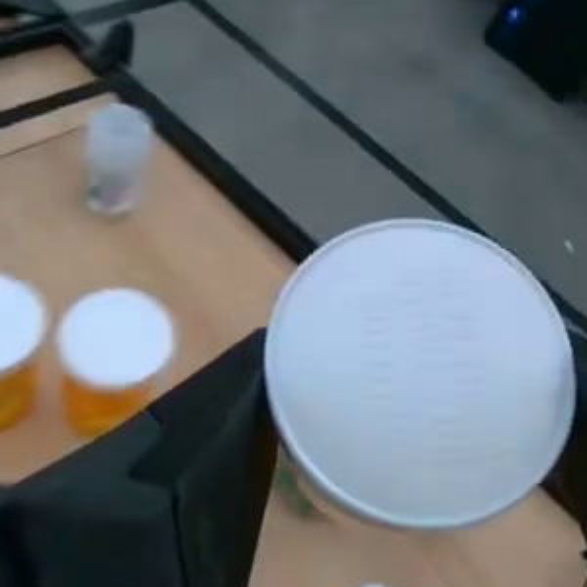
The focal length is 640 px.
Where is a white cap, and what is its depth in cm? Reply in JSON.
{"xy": [114, 335], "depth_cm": 26.3}
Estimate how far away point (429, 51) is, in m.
2.320
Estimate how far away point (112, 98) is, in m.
0.643
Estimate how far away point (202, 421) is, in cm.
7.3
